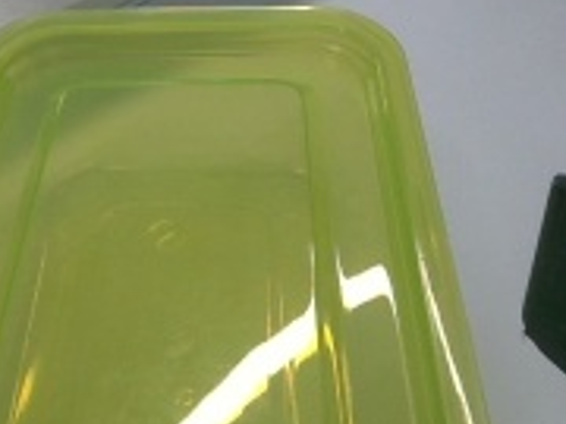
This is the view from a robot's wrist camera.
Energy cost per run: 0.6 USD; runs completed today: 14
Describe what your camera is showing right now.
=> A translucent yellow-green plastic container sits on a pale grey surface, with part of a dark object at the right edge.
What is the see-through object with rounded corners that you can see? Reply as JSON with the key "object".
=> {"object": "plastic container"}
whats closer to the camera the spot at pixel (209, 108) or the spot at pixel (353, 378)
=> spot at pixel (353, 378)
Please estimate how far the green container at (187, 312) lies from the spot at pixel (7, 303). Use centimetres.
=> 5.0
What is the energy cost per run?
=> The energy cost per run is 0.6 USD.
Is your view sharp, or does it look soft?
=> It looks soft and slightly blurry.
Checking: how far is the green container at (187, 312) from my camera right now (centimetres)?
=> 18.1
